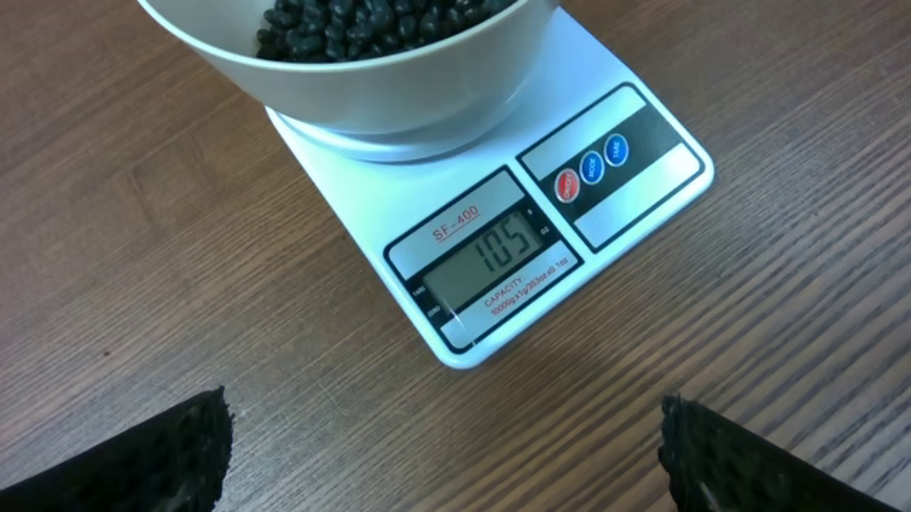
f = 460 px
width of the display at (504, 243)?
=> 0.020 m
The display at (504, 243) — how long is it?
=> 0.050 m
